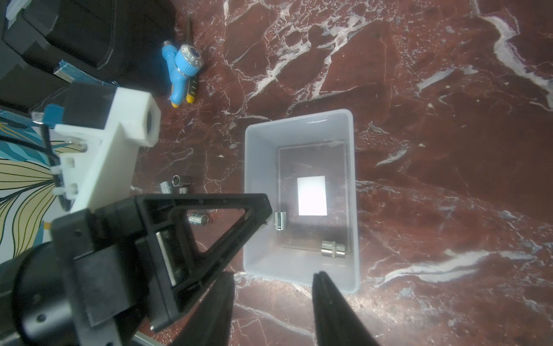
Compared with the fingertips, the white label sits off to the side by two inches right.
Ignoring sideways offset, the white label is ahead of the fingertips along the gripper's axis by six inches.
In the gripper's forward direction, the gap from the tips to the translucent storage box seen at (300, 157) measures seven inches.
